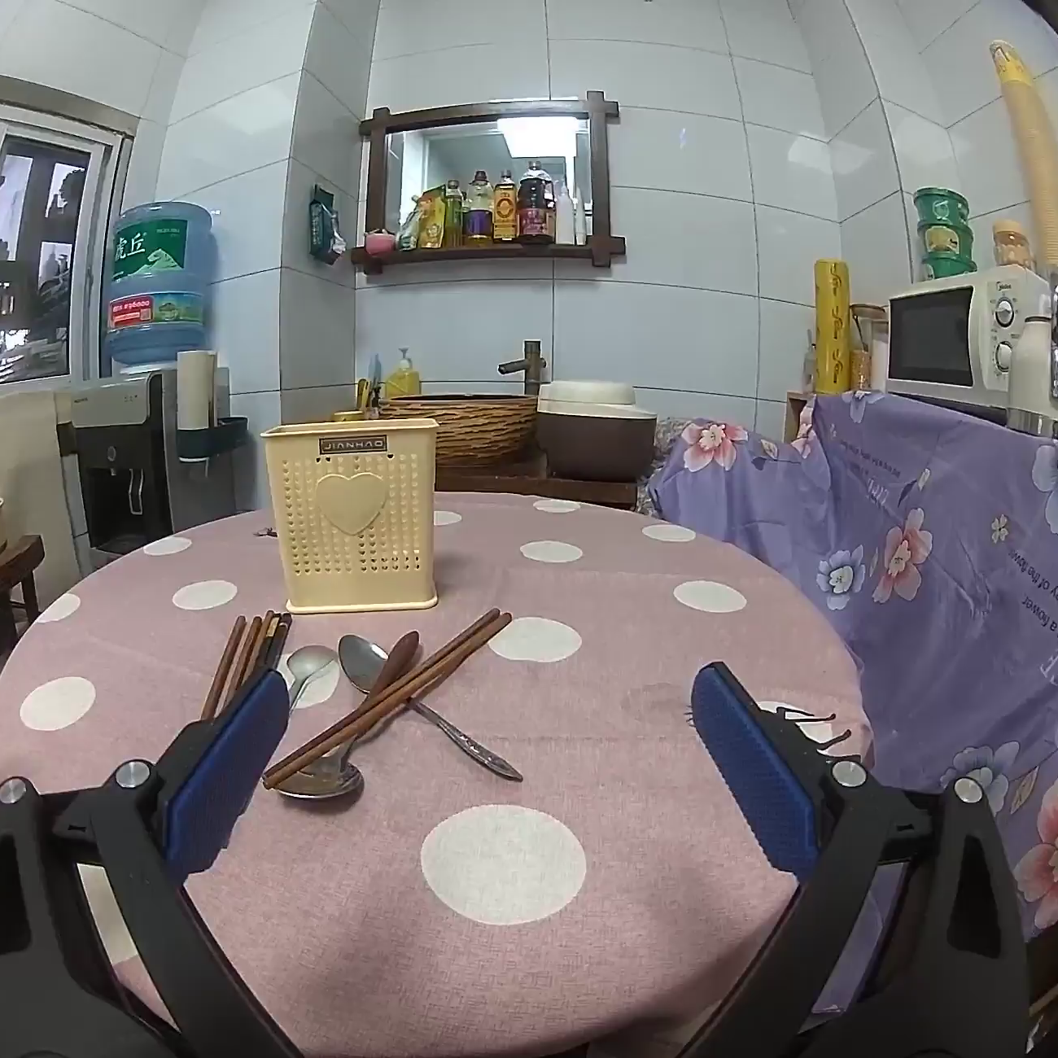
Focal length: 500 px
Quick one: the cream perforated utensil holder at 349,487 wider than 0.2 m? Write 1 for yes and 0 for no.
0
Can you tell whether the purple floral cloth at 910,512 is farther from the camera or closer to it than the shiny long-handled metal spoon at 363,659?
farther
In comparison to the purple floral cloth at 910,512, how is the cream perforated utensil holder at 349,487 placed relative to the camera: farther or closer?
closer
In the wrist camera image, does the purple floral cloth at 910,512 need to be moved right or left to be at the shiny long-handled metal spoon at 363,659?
left
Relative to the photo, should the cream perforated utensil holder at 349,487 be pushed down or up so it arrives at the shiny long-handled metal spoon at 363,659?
down
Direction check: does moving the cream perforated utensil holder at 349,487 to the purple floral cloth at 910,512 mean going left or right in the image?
right
